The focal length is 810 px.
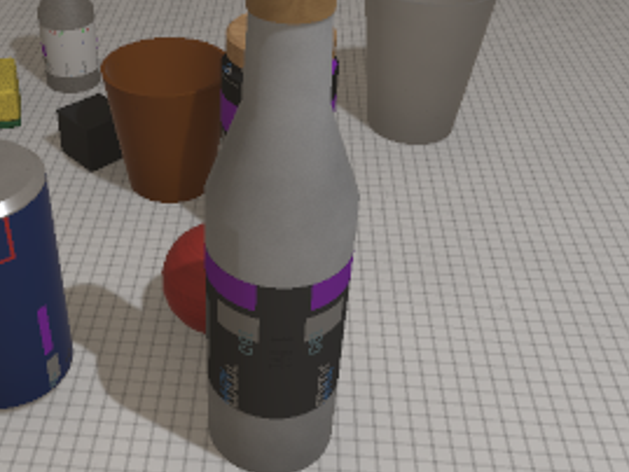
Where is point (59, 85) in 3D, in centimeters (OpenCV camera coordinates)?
(-20.8, -12.3, 63.5)

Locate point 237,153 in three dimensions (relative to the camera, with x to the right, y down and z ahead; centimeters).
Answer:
(-2.8, -3.0, 28.7)

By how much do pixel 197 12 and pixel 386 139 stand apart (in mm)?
277

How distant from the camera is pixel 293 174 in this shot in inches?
11.15

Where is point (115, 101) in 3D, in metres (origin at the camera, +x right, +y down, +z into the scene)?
(-0.122, -0.083, 0.484)

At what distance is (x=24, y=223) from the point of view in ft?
1.093

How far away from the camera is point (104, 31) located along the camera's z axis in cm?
73.5

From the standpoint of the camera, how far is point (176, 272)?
1.352 feet

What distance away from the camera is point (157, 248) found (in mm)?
495

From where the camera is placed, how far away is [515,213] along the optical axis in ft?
1.801

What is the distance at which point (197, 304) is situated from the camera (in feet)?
1.341

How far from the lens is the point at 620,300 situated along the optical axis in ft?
1.608

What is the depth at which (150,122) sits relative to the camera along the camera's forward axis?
0.482m
